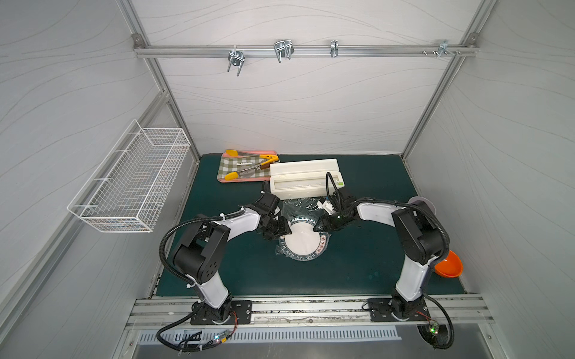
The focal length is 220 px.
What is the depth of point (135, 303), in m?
0.758
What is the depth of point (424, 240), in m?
0.508
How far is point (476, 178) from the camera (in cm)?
80.1
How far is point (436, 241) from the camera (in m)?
0.507
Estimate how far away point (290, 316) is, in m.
0.736
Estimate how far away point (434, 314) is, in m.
0.757
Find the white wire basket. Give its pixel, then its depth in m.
(125, 193), 0.680 m
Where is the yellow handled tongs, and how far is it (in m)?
(265, 161), 1.164 m
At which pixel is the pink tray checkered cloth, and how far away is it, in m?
(245, 167), 1.172 m
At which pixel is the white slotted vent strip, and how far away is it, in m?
(394, 332), 0.713 m
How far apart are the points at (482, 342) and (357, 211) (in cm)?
57.6
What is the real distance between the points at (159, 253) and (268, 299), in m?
0.460
